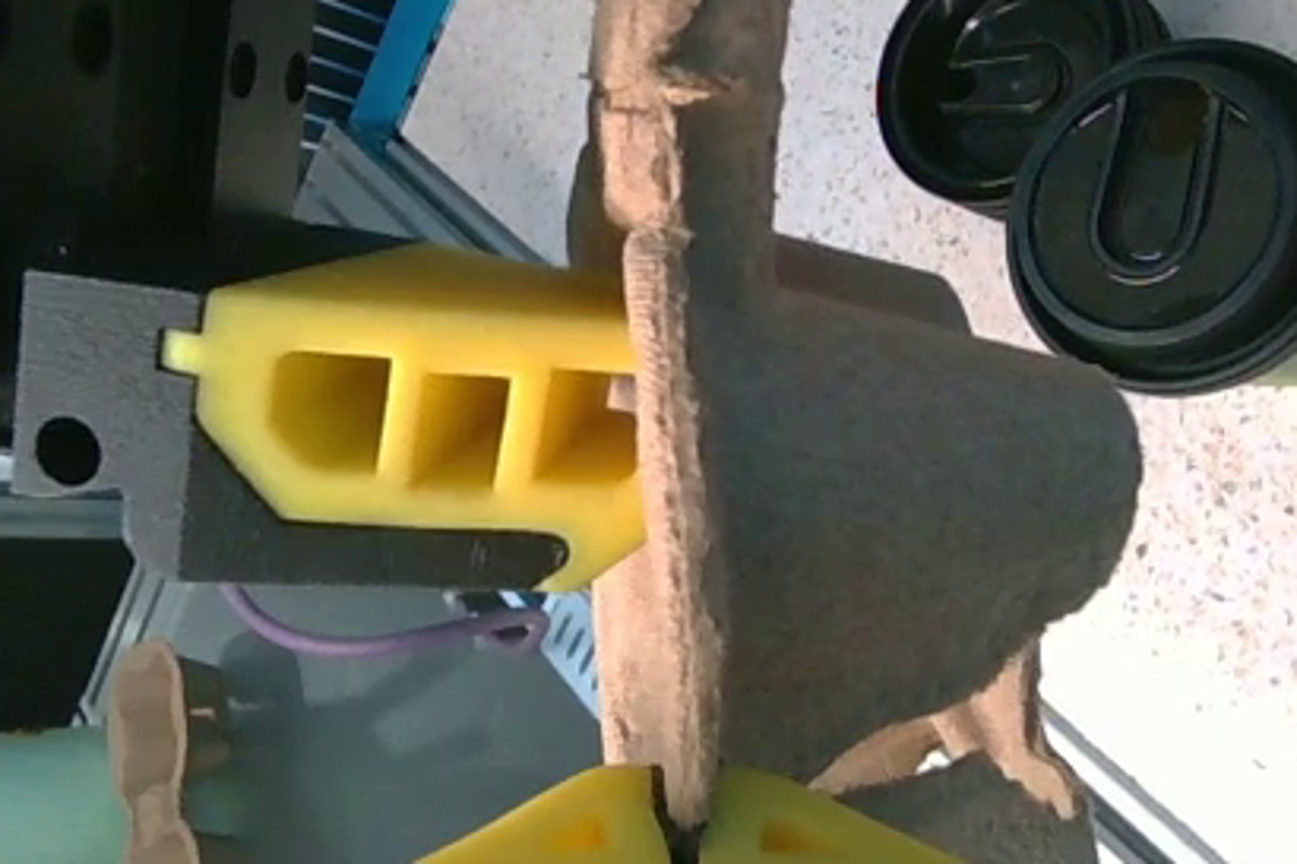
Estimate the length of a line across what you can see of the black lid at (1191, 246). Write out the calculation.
Physical size ≈ 8.5 cm
Endpoints: (1191, 42), (1191, 390)
Apparent size = 390 - 42 = 348 px
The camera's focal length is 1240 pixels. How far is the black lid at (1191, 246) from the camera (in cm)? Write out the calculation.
Distance from the camera = focal length * physical size / apparent size = 1240 * 8.5 / 348 = 30.3 cm
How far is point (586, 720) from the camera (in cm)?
58.0
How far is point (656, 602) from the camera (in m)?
0.080
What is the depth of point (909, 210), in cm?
48.9
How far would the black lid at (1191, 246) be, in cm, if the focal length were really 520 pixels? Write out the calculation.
Distance from the camera = focal length * physical size / apparent size = 520 * 8.5 / 348 = 12.7 cm
